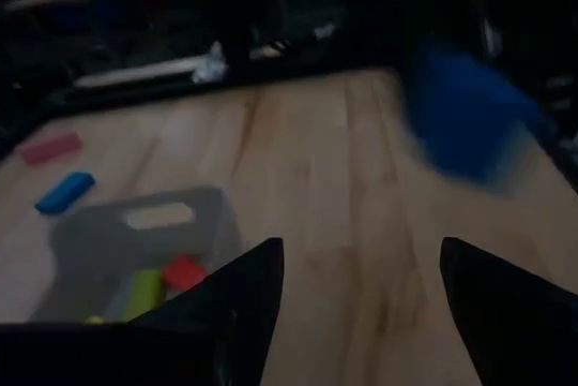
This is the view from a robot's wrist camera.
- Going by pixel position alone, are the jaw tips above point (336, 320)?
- yes
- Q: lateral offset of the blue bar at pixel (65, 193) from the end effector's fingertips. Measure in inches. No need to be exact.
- left: 13 inches
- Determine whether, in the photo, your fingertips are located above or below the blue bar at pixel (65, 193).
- below
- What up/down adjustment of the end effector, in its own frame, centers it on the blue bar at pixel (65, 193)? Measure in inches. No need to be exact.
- down: 3 inches
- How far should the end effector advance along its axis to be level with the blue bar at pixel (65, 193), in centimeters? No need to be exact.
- roughly 28 centimeters
